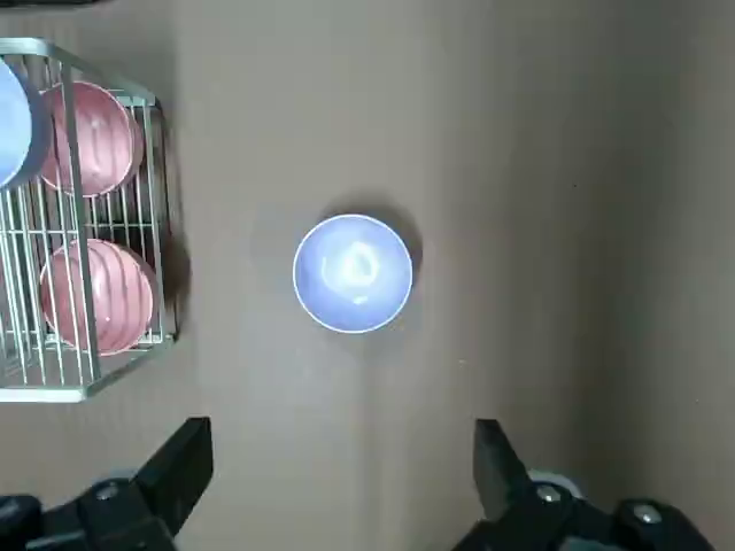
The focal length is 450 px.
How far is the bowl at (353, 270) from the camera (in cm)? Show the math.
Actual size ≈ 14.0 cm
Opposite edges: (353, 214), (353, 333)
Size in pixels = 333 - 214 = 119 px
Distance from the camera = focal length × actual size / size in pixels = 450 × 14.0 / 119 = 52.9 cm
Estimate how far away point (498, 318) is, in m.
0.558
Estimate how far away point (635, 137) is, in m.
0.517
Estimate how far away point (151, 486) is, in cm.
10.6
